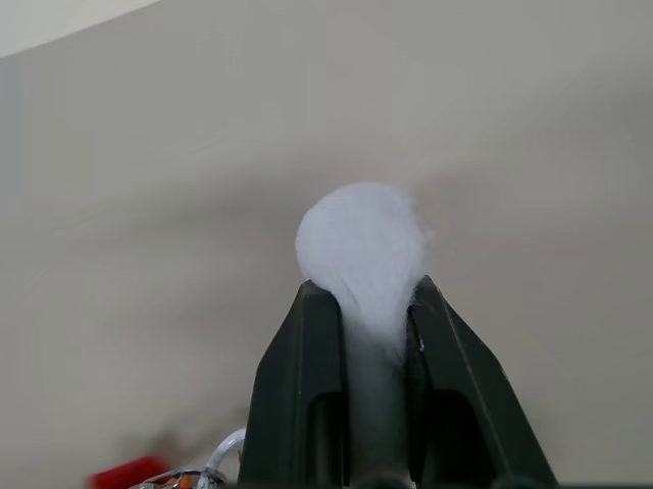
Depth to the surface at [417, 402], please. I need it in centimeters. 6.2
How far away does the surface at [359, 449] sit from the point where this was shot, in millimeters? 67
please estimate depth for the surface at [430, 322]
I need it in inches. 2.6
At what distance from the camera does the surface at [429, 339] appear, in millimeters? 63
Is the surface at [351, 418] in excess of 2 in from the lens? Yep.
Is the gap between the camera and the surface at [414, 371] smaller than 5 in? Yep.
